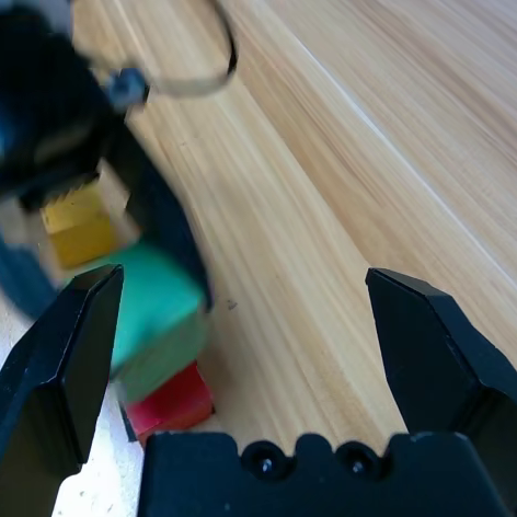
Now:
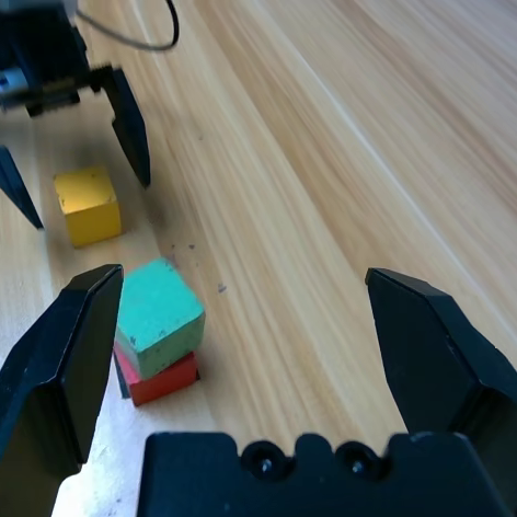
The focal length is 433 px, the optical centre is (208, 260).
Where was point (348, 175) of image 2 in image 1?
[358, 166]
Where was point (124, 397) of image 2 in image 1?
[131, 440]
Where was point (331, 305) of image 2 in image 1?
[353, 313]
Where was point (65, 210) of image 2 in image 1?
[50, 230]
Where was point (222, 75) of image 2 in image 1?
[212, 65]
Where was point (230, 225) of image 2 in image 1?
[234, 230]
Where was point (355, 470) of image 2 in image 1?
on the gripper
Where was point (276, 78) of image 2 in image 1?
[270, 65]
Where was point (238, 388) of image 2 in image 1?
[259, 418]
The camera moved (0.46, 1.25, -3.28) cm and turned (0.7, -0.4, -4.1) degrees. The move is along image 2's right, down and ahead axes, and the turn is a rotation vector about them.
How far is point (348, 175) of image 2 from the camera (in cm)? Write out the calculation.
Match in image 1: (358, 166)
Lens distortion: small
With the camera's turn undone = (358, 166) rotated by (-0.7, 0.4, 4.1) degrees = (367, 182)
Shift in x = 367 - 348 = 19 px
Pixels from centre = 367 - 208 = 159 px
Depth = (focal length · move right - pixels from centre · move ahead) / shift = (433 · 0.46 - 159 · (-3.28)) / 19 = (199.18 - (-521.52)) / 19 = 720.7 / 19 = 37.9 cm
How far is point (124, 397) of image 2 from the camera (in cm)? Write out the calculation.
Match in image 1: (131, 440)
Lens distortion: small
With the camera's turn undone = (131, 440) rotated by (-0.7, 0.4, 4.1) degrees = (121, 440)
Shift in y = 440 - 397 = 43 px
Pixels from centre = 440 - 260 = 180 px
Depth = (focal length · move down - pixels from centre · move ahead) / shift = (433 · 1.25 - 180 · (-3.28)) / 43 = (541.25 - (-590.4)) / 43 = 1131.65 / 43 = 26.3 cm
